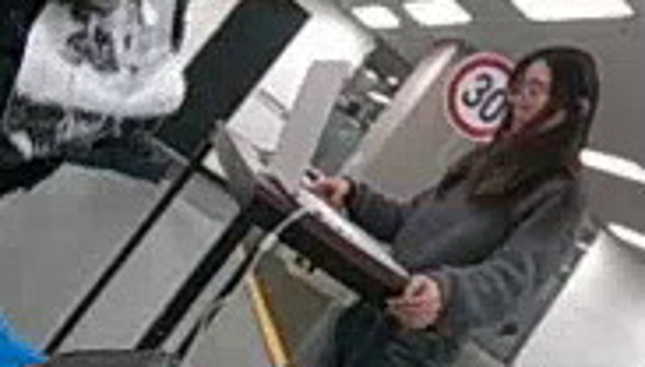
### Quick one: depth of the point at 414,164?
5474 millimeters

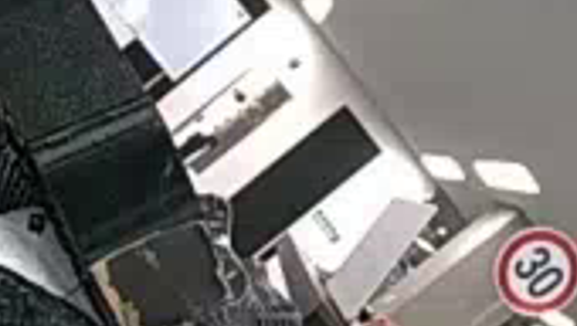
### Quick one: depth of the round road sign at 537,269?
3807 millimeters

